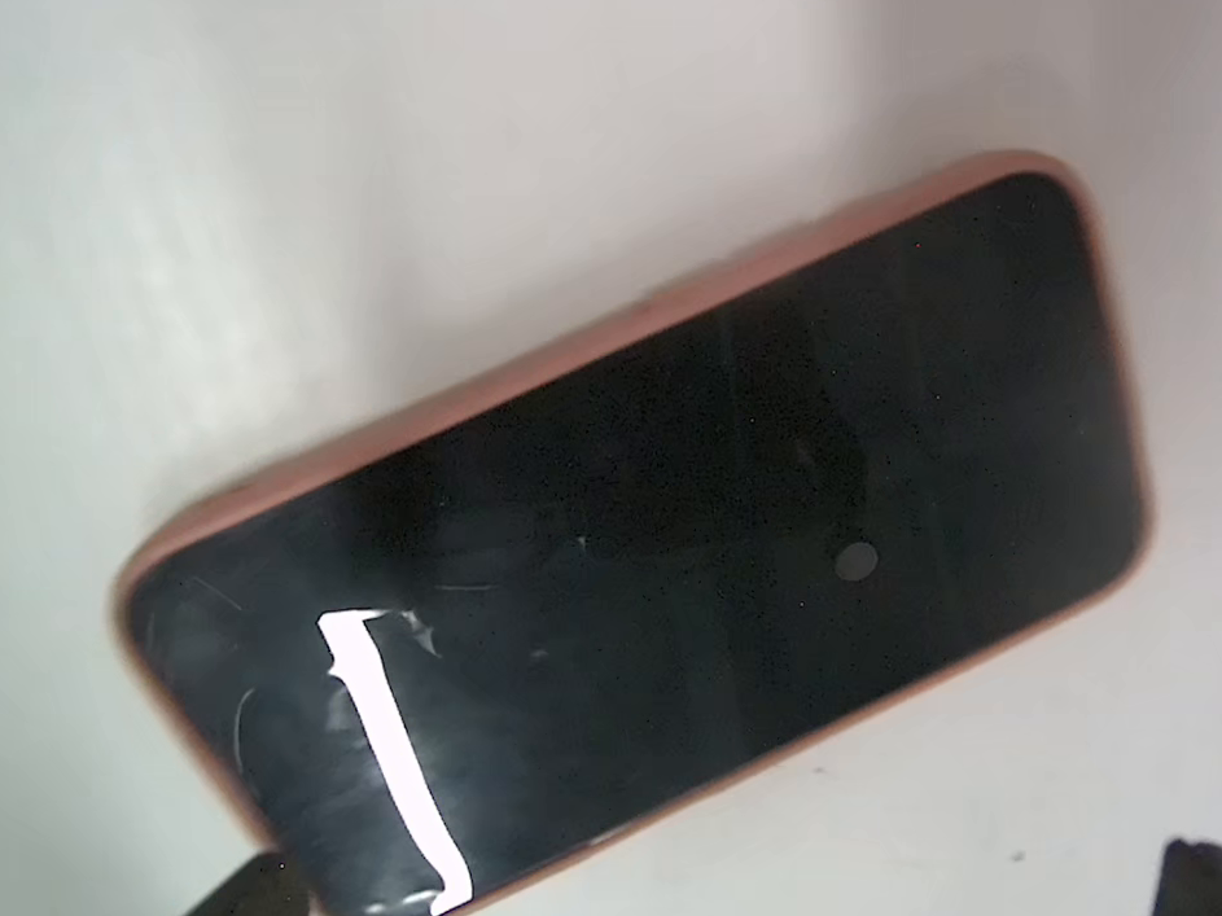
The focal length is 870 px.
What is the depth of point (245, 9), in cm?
10.9
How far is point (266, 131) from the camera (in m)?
0.113
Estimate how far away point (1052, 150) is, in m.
0.137
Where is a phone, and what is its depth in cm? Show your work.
Pixel: (543, 604)
Opposite edges: (208, 764), (1115, 335)
Span in pixels = √((1115 − 208)² + (764 − 335)²) = 1003 px
Actual span ≈ 14.7 cm
Distance = focal length × actual span / span in pixels = 870 × 14.7 / 1003 = 12.8 cm
